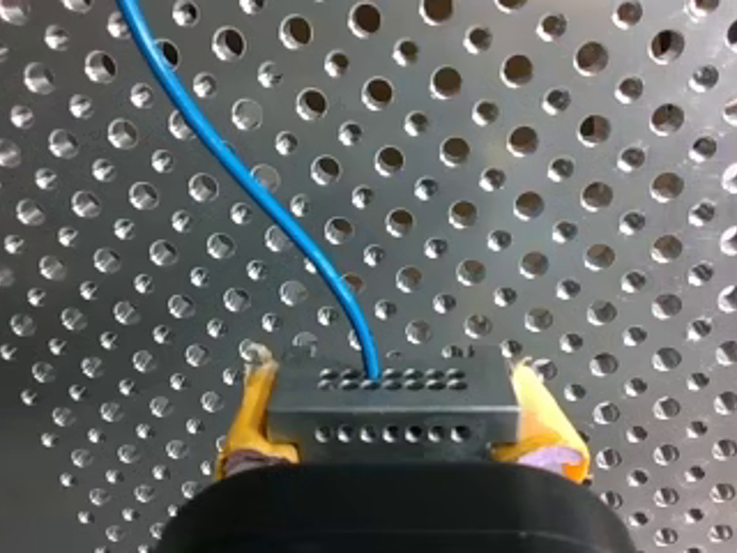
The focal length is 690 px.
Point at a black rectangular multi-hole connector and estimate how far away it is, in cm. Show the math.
Position in the image: (429, 413)
Edges: (270, 407), (516, 404)
Apparent size = √((516 - 270)² + (407 - 404)²) = 246 px
Real size ≈ 4.2 cm
Depth = focal length · real size / apparent size = 690 · 4.2 / 246 = 11.8 cm
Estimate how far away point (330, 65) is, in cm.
20.3
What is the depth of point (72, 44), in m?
0.205
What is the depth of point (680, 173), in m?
0.207
